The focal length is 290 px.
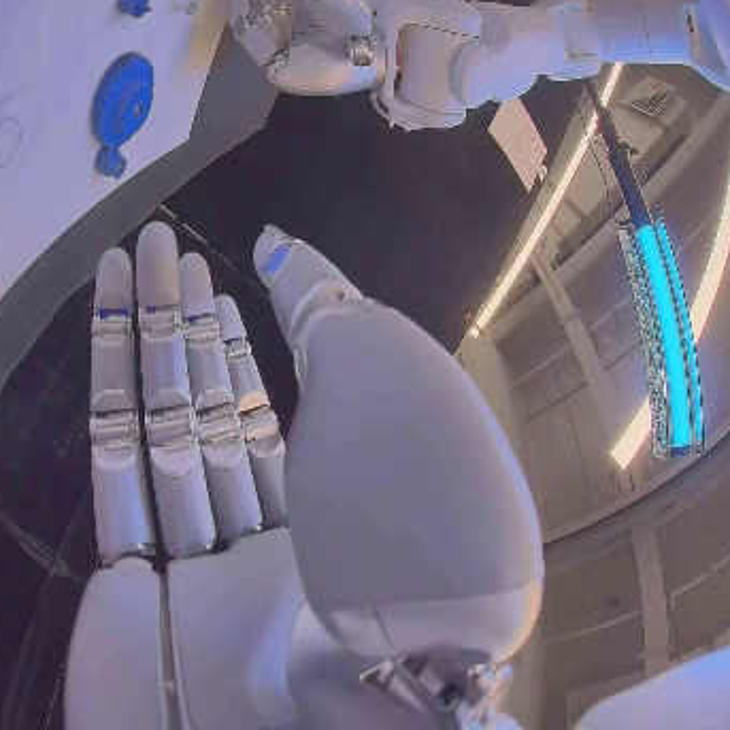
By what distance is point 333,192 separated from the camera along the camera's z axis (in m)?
0.82

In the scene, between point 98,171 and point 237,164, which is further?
point 237,164

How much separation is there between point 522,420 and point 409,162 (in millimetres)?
2668

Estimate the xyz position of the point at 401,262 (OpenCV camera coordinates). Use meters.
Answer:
(0.129, -0.280, 0.970)

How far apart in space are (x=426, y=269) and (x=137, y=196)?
0.92 metres

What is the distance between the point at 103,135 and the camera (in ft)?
0.38

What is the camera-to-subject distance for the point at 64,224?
0.419ft

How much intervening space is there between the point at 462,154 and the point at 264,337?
0.83 m

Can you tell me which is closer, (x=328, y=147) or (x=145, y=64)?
(x=145, y=64)

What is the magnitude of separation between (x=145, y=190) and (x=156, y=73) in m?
0.12

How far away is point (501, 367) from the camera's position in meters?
3.00

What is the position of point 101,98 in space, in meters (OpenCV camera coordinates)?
(-0.163, -0.140, 0.100)

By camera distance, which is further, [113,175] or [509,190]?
[509,190]

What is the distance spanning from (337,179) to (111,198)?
72.6 centimetres

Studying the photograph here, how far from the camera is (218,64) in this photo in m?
0.23

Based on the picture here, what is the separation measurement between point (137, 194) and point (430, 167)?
0.88 metres

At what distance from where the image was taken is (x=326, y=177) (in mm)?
796

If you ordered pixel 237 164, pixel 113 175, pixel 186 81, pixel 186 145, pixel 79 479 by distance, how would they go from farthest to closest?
1. pixel 237 164
2. pixel 79 479
3. pixel 186 145
4. pixel 186 81
5. pixel 113 175

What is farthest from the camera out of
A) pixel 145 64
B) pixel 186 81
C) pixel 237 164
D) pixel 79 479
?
pixel 237 164

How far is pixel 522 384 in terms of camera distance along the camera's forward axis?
2851 mm

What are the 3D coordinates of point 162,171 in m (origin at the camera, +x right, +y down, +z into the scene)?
(-0.231, -0.185, 0.251)

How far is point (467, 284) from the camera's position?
107.5 cm

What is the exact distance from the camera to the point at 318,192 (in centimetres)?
80.8
